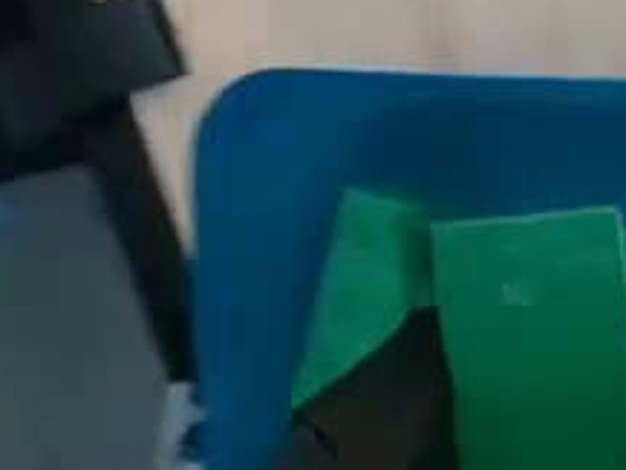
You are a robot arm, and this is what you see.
Who is nearer to the camera, the point at column 393, row 10 or the point at column 474, row 315? point at column 474, row 315
Which is the far one, the green block near column 538, row 367 or the point at column 174, row 312? point at column 174, row 312
How far does the camera sit from the point at column 503, row 4 in centimeters? Just the number. 21.6
which is deeper the point at column 180, row 154 or the point at column 353, row 289 point at column 180, row 154
Compute the depth of the point at column 301, row 246 in camera coordinates. (in centimeters) Just the number. 22.1
Calculate the distance from the green block near column 538, row 367 to the point at column 180, row 154. (in centimeters) Just the number. 17.9
